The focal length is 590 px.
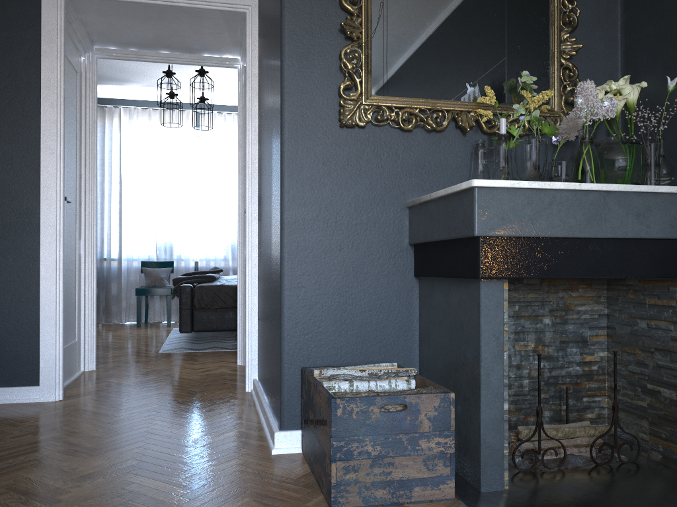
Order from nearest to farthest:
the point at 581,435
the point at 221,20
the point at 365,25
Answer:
the point at 581,435
the point at 365,25
the point at 221,20

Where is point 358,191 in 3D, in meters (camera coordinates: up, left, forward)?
(0.28, -0.08, 2.32)

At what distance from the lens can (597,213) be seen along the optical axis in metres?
1.86

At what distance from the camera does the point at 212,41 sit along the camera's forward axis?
3.95 m

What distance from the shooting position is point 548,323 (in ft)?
8.02

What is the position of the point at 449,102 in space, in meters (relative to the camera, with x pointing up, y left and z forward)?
(0.65, -0.45, 2.37)

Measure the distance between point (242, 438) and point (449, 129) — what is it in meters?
1.53

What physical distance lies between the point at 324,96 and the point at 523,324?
4.03ft

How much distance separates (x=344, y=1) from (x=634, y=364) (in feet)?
6.02

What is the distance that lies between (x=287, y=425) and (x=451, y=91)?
1.48 meters

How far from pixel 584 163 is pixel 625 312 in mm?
663

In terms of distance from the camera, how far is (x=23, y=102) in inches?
122

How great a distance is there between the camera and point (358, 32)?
90.2 inches

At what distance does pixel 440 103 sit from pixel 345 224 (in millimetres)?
624

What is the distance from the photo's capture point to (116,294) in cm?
750

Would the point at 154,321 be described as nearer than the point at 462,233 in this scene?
No

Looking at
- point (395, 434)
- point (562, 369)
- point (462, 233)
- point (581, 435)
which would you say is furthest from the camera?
point (562, 369)

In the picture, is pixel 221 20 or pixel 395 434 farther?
pixel 221 20

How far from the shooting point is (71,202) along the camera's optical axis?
3447mm

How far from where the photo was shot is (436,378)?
7.17 feet

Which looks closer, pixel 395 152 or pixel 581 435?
pixel 581 435

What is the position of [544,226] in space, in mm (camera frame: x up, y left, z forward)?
(112, -640, 1822)

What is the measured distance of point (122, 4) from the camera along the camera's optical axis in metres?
3.39
